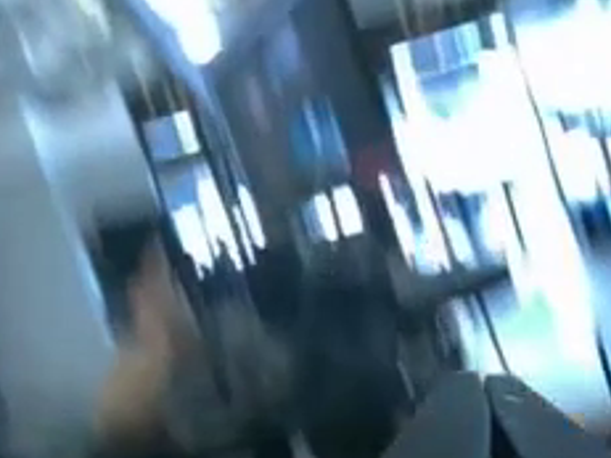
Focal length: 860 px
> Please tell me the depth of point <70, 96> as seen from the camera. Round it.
317 cm
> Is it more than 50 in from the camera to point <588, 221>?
Yes
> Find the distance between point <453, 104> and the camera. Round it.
321 cm
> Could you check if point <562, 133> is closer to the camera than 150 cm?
No
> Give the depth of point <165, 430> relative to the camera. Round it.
253 cm
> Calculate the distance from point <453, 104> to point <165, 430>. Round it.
158 cm
